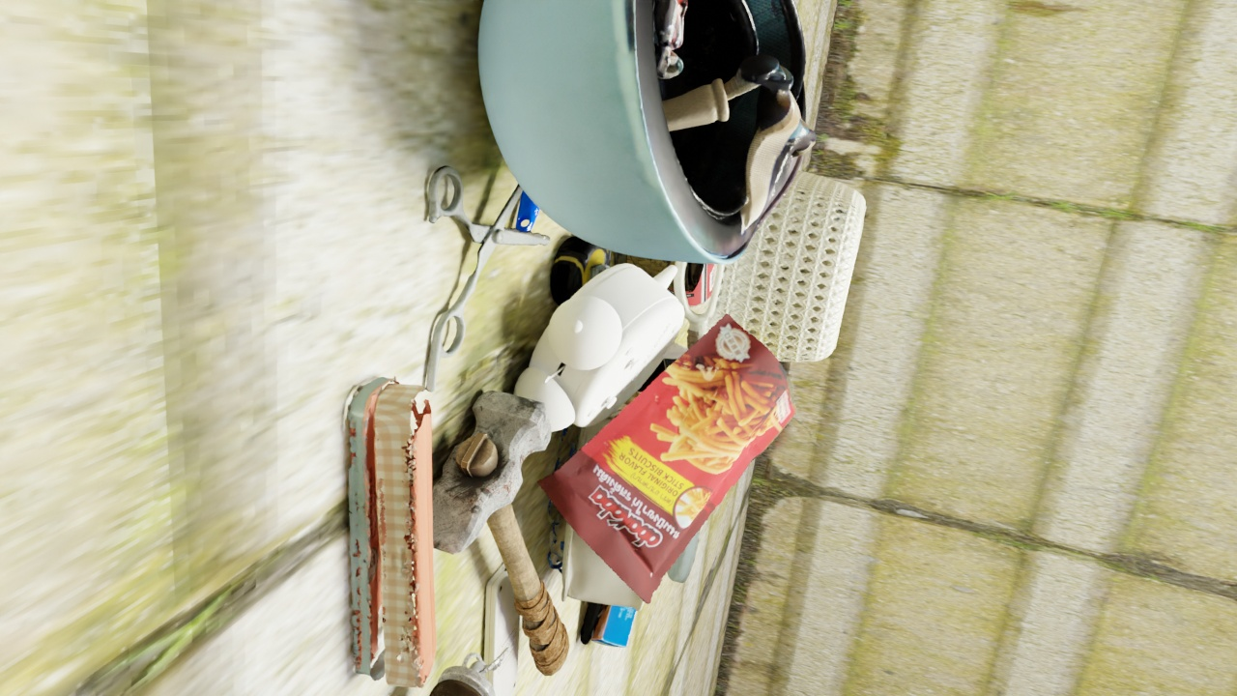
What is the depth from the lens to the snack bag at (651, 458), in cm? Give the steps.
Edge pixels: (590, 546), (780, 363)
Physical size across the line of sight ≈ 21.2 cm
Size in pixels = √((780 - 590)² + (546 - 363)²) = 264 px
Focal length ≈ 890 px
Distance = focal length × physical size / size in pixels = 890 × 21.2 / 264 = 71.5 cm
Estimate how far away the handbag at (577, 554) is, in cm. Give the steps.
Edge pixels: (585, 427), (620, 606)
Physical size across the line of sight ≈ 17.0 cm
Size in pixels = √((620 - 585)² + (606 - 427)²) = 182 px
Distance = focal length × physical size / size in pixels = 890 × 17.0 / 182 = 83.1 cm
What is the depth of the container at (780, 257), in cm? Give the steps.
Edge pixels: (825, 177), (780, 360)
Physical size across the line of sight ≈ 17.7 cm
Size in pixels = √((825 - 780)² + (360 - 177)²) = 188 px
Distance = focal length × physical size / size in pixels = 890 × 17.7 / 188 = 83.8 cm
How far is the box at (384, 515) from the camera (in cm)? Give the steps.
Edge pixels: (388, 378), (392, 685)
Physical size across the line of sight ≈ 16.7 cm
Size in pixels = √((392 - 388)² + (685 - 378)²) = 307 px
Distance = focal length × physical size / size in pixels = 890 × 16.7 / 307 = 48.4 cm
